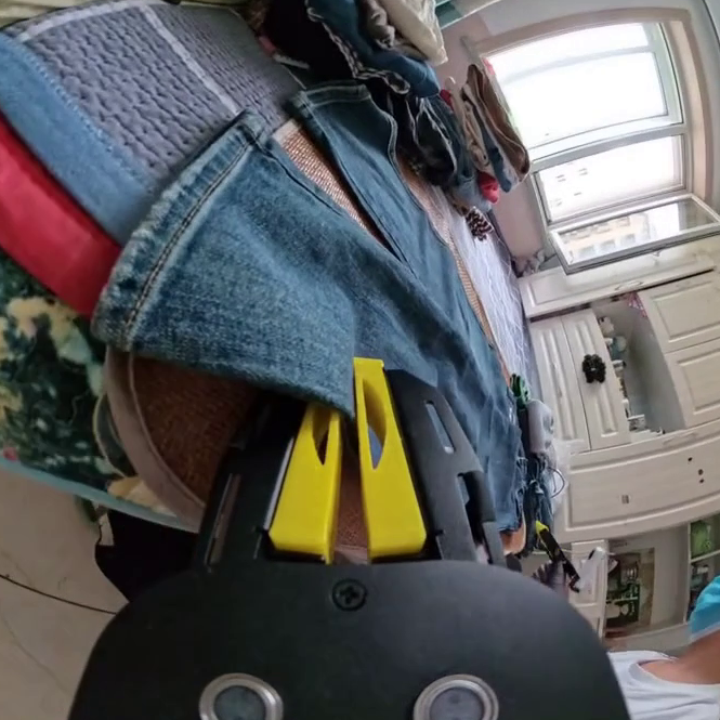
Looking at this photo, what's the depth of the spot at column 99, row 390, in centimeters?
about 13.3 cm
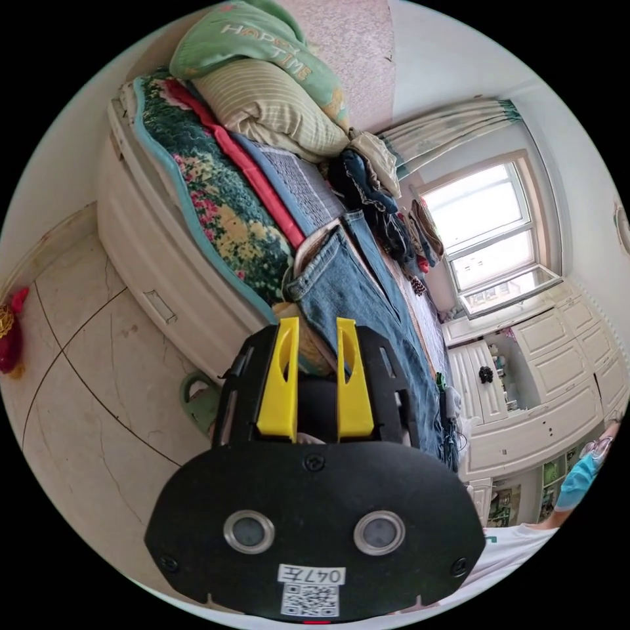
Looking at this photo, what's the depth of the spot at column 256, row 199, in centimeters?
about 25.8 cm
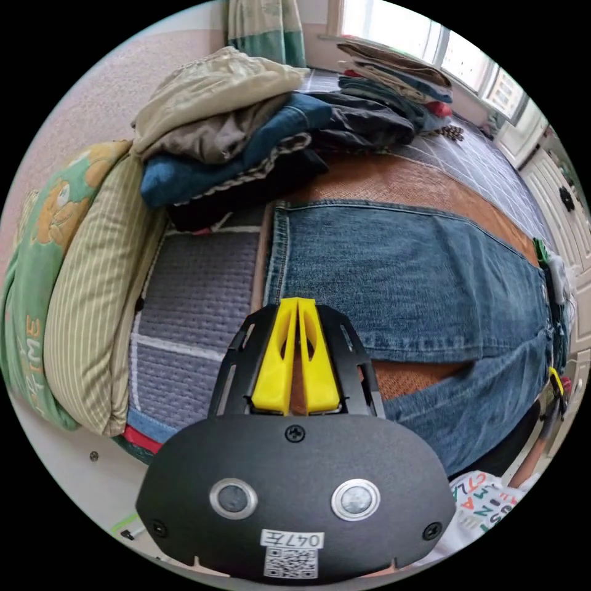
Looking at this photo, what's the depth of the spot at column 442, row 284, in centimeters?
about 26.8 cm
